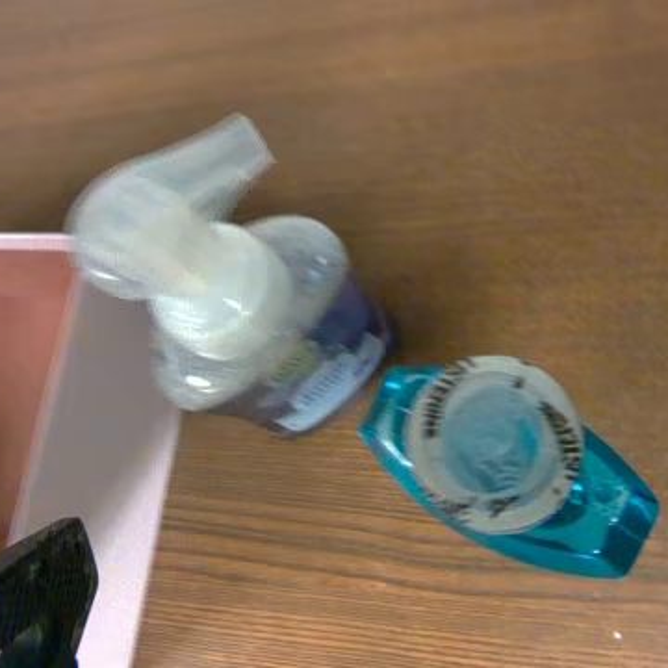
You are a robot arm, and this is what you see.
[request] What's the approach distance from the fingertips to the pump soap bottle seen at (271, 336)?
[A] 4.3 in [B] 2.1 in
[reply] [A] 4.3 in
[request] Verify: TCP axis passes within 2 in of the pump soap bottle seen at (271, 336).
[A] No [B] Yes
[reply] [B] Yes
